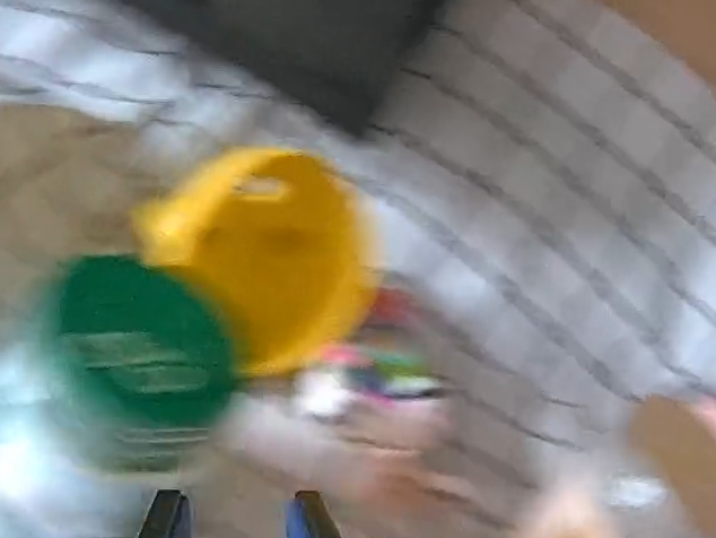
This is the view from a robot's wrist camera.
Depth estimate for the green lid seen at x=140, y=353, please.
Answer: 0.247 metres
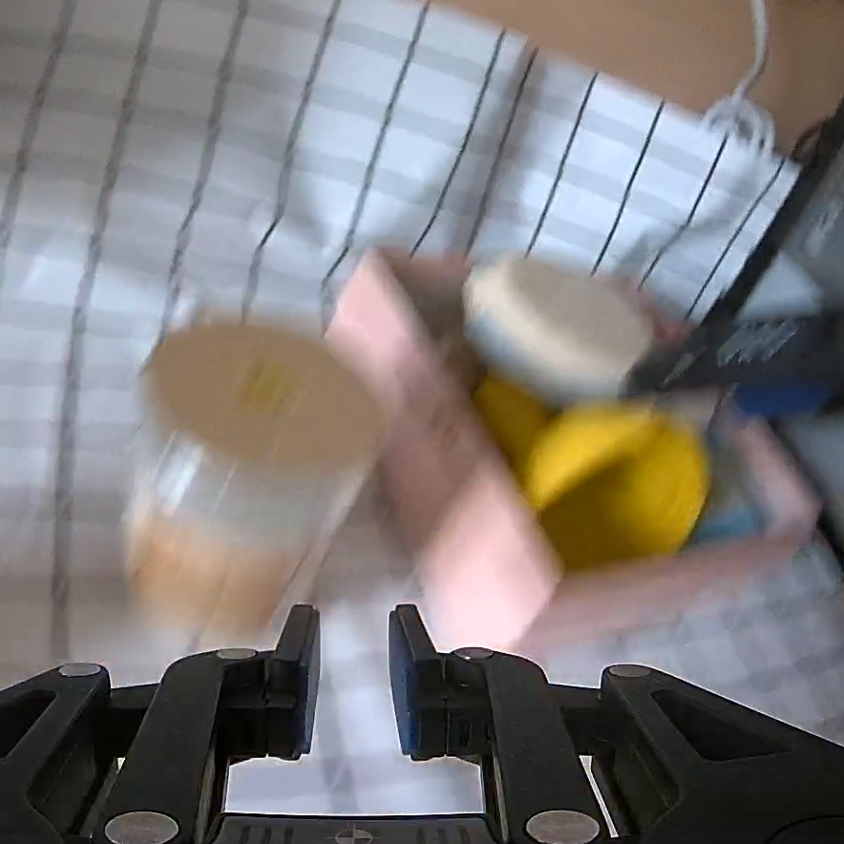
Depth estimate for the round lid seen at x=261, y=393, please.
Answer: 0.202 metres
